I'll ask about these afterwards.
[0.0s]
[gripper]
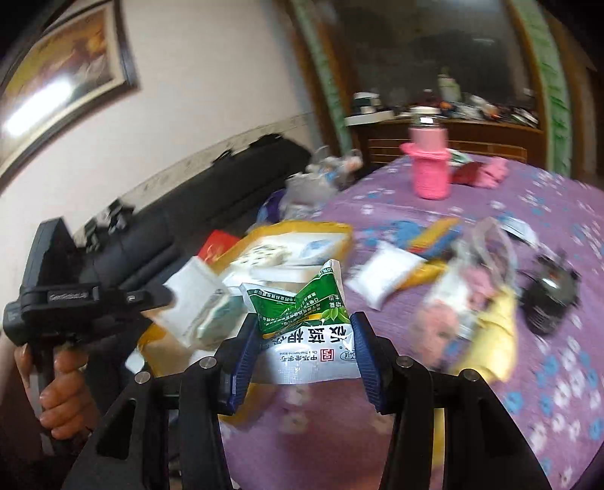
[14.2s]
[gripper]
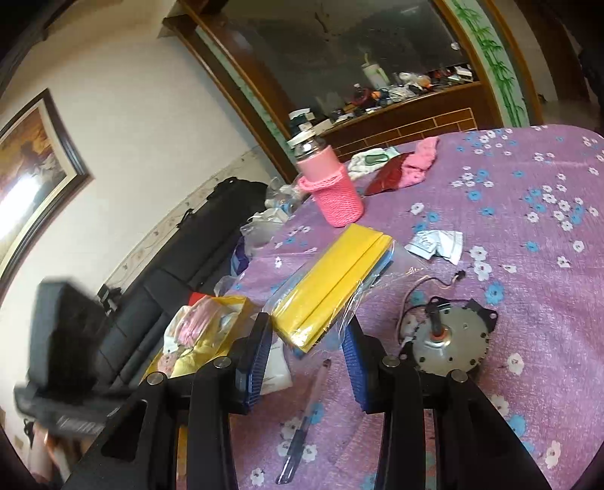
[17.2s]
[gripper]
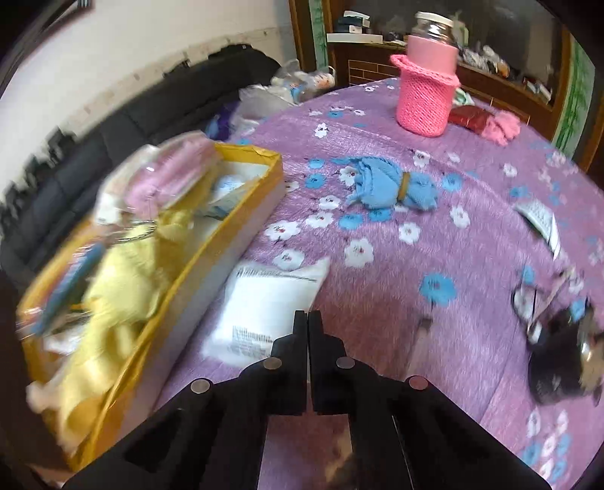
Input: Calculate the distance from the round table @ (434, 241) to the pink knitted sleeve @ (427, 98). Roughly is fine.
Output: 22 cm.
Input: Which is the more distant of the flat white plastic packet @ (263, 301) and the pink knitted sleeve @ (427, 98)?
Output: The pink knitted sleeve.
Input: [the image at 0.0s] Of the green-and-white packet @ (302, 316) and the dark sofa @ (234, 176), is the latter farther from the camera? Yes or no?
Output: Yes.
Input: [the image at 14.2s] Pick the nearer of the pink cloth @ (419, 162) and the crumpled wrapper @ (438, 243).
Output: The crumpled wrapper.
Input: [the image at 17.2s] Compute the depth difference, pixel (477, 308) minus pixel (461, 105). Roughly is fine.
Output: -18 cm.
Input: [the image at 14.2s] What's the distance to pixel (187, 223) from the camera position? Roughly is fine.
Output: 138 cm.
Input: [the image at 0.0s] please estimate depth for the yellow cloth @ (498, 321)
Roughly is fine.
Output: 15 cm.
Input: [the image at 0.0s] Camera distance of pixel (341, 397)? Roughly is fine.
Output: 19 cm.
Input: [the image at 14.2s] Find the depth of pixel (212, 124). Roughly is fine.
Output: 157 cm.
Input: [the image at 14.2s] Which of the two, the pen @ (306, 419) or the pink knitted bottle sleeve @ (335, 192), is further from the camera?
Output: The pink knitted bottle sleeve.
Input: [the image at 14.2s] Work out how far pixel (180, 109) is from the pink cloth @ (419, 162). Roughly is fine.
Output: 181 cm.
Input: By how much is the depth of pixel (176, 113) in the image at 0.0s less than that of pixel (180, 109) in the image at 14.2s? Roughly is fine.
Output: 27 cm.
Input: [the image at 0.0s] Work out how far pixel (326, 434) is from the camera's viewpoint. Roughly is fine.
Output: 16 cm.
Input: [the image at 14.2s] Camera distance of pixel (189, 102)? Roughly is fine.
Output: 140 cm.
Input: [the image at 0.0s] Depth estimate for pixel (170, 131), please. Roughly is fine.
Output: 112 cm.
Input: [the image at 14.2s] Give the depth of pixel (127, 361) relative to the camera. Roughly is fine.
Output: 93 cm.
